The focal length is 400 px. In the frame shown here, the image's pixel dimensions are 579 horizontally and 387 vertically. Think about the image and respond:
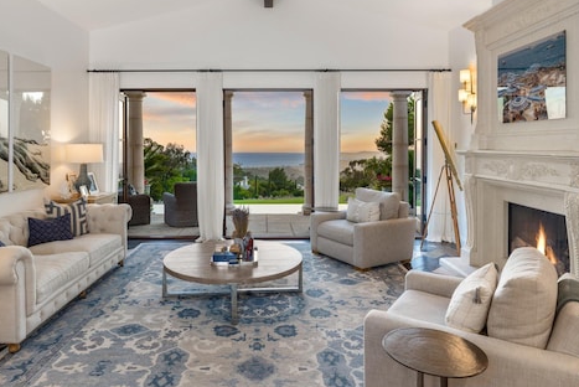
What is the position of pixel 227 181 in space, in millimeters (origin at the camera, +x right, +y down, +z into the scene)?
(-1105, -219, 6984)

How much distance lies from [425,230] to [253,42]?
3.82 metres

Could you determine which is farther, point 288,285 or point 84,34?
point 84,34

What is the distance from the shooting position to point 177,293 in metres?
3.78

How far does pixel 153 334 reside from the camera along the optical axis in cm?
303

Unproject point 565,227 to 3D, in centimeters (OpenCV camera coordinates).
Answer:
(231, 27, 349)

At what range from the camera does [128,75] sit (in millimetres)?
5823

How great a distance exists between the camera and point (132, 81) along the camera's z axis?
19.1 ft

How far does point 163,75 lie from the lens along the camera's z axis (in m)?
5.88

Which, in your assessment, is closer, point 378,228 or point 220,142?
point 378,228

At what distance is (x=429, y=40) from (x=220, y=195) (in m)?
3.93

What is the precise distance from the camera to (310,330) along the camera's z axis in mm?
3140

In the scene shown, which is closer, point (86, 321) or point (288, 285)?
point (86, 321)

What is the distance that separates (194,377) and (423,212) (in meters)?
4.76

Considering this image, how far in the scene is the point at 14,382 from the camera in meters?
2.38

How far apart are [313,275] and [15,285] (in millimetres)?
2784

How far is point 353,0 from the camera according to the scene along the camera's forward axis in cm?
551

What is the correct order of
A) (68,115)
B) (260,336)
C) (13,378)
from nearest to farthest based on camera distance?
(13,378), (260,336), (68,115)

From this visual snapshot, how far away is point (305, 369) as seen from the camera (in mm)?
2612

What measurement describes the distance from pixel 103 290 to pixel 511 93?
14.4 ft

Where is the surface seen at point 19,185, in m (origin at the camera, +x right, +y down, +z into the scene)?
(-2.94, -0.09, 4.18)

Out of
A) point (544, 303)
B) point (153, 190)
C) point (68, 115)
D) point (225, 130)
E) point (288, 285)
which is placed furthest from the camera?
point (153, 190)

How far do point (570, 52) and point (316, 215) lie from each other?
3134mm
